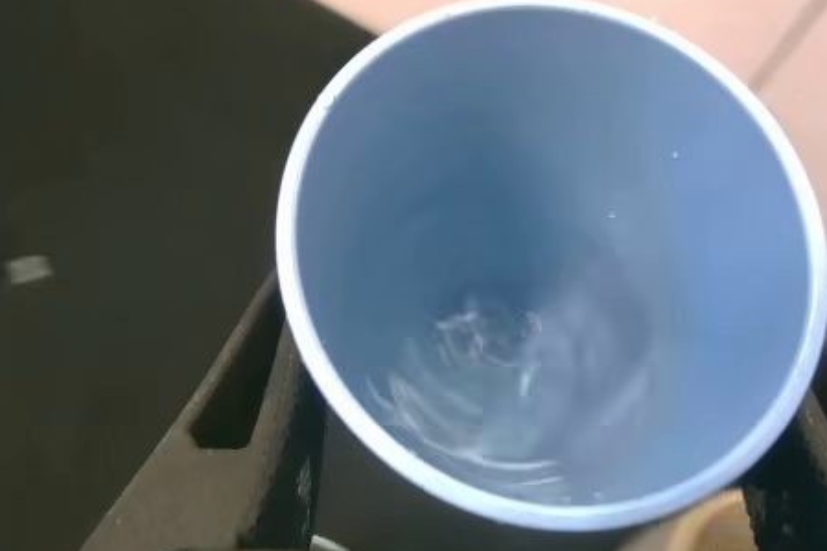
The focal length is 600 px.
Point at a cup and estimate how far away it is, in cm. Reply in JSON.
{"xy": [547, 194], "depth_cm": 12.6}
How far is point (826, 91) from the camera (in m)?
0.365
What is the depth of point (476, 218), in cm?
13.0
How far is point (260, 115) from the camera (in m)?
0.406
